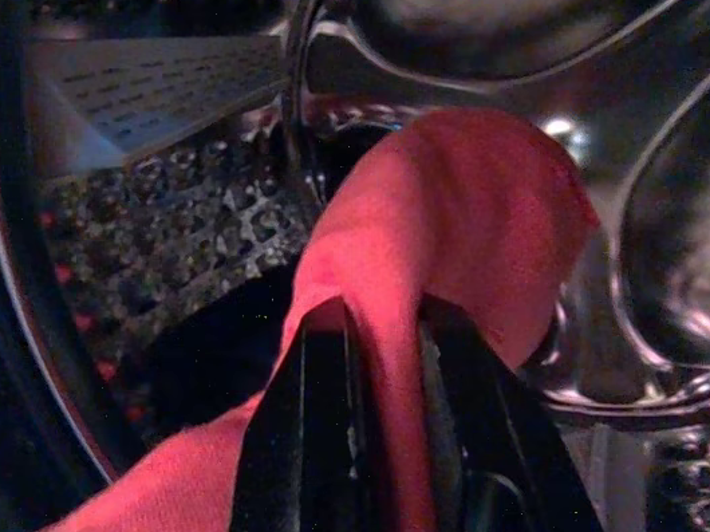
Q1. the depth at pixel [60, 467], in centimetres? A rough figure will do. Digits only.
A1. 19

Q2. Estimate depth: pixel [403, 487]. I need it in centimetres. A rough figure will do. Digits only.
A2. 9

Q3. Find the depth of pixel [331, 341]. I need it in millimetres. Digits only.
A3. 91

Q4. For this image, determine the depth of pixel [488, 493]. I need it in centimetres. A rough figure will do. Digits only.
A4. 7

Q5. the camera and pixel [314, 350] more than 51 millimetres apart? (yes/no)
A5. Yes.

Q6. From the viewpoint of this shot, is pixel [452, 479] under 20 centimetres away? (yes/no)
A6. Yes.

